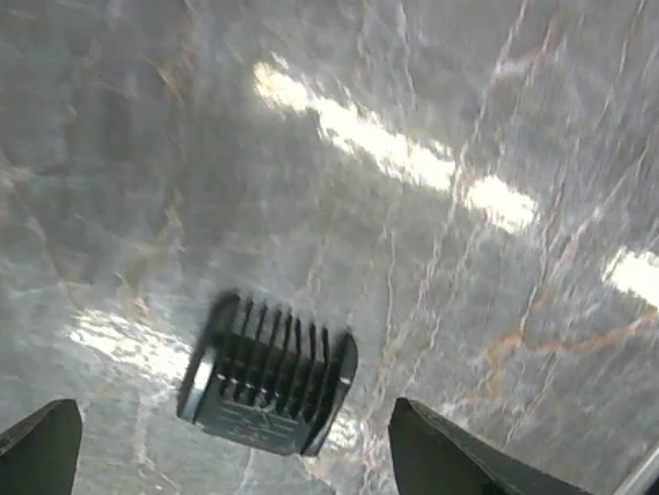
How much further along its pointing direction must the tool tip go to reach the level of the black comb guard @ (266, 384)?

0.033 m.

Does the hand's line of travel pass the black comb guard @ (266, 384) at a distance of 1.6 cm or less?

No.

